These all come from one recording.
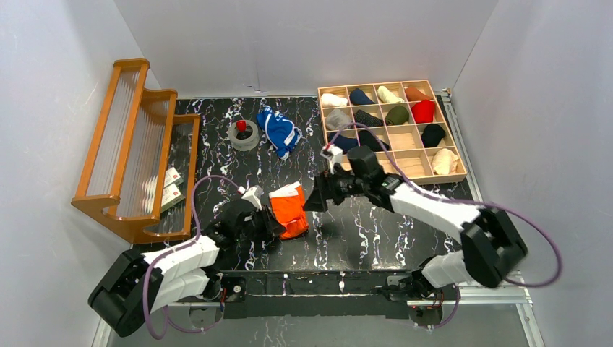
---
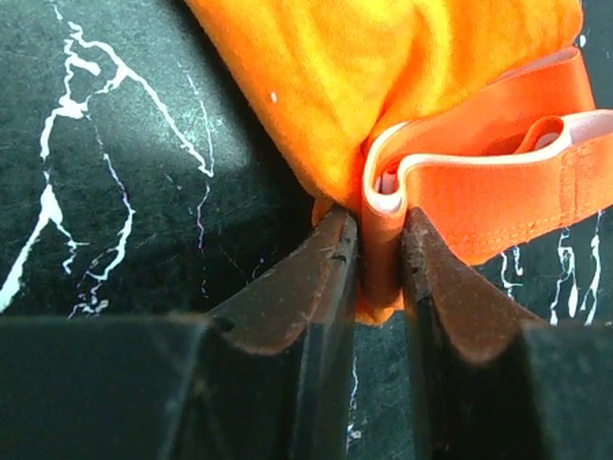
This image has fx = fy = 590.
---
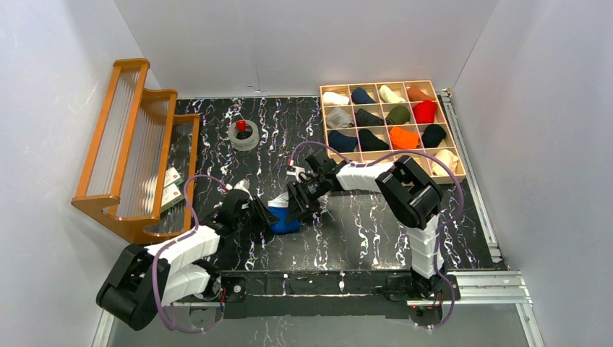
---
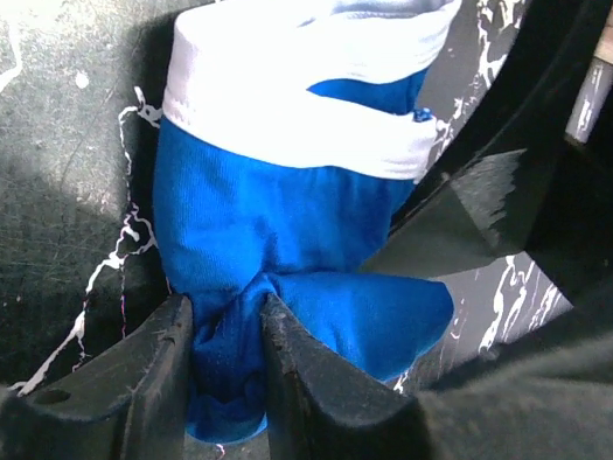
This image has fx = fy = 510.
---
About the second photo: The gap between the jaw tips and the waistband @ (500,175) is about 0.03 metres.
